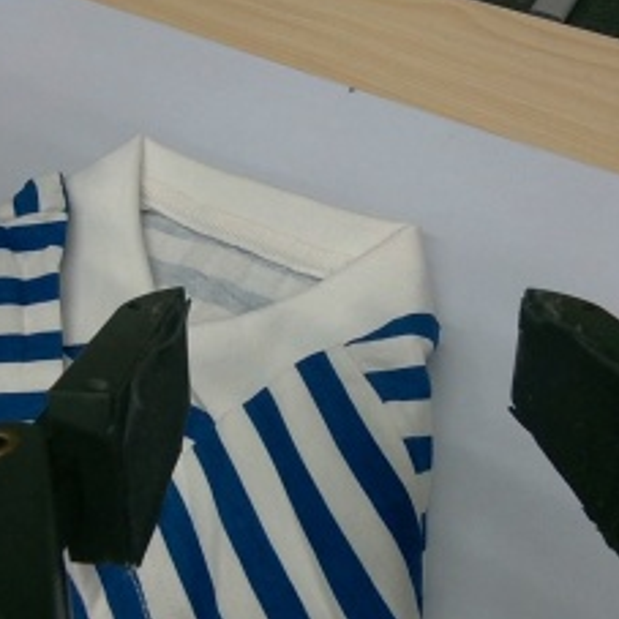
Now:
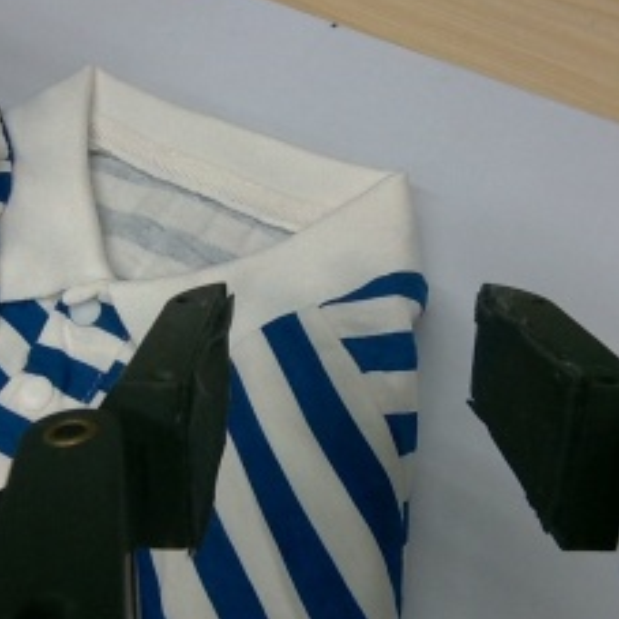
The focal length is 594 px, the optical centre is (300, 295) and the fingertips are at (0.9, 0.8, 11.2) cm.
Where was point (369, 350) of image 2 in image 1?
[388, 383]
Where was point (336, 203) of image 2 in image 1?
[358, 252]
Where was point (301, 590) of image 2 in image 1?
[336, 590]
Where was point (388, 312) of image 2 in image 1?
[404, 349]
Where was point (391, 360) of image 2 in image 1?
[408, 391]
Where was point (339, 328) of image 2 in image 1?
[362, 364]
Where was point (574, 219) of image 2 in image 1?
[572, 261]
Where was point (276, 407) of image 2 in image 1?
[310, 432]
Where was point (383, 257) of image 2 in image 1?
[399, 300]
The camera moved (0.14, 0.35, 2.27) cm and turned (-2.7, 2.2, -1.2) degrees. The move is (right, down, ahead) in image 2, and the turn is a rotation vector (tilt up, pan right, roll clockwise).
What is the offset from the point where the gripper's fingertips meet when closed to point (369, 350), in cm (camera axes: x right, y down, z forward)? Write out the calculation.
In image 1: (388, 383)
Lens distortion: small
Without the rotation = (388, 383) rotated by (2.7, -2.2, 1.2) degrees = (363, 356)
Parallax in x = 363 − 369 = -6 px, too small to triangulate
Depth ≈ 13.5 cm
Right of the camera = (x − centre x) × depth ÷ focal length = (369 − 300) × 13.5 ÷ 594 = 1.6 cm
Down from the camera = (y − centre y) × depth ÷ focal length = (350 − 295) × 13.5 ÷ 594 = 1.2 cm
From the fingertips = (right, down, depth) − fingertips = (1.6, 1.2, 13.5) − (0.9, 0.8, 11.2) = (0.7, 0.4, 2.3) cm
Between the fingers? no
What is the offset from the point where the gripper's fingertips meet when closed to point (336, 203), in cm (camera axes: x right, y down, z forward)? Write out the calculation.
In image 1: (358, 252)
Lens distortion: small
Without the rotation = (358, 252) rotated by (2.7, -2.2, 1.2) degrees = (336, 225)
Parallax in y = 225 − 203 = 22 px
Pixels from centre = 225 − 295 = -70 px
Depth = (focal length × move down − pixels from centre × move ahead) ÷ parallax = (594 × 0.35 − (-70) × 2.27) ÷ 22 = (207.9 − (-158.9)) ÷ 22 = 366.8 ÷ 22 = 16.7 cm
Right of the camera = (x − centre x) × depth ÷ focal length = (336 − 300) × 16.7 ÷ 594 = 1.0 cm
Down from the camera = (y − centre y) × depth ÷ focal length = (203 − 295) × 16.7 ÷ 594 = -2.6 cm
From the fingertips = (right, down, depth) − fingertips = (1.0, -2.6, 16.7) − (0.9, 0.8, 11.2) = (0.1, -3.4, 5.5) cm
Between the fingers? no
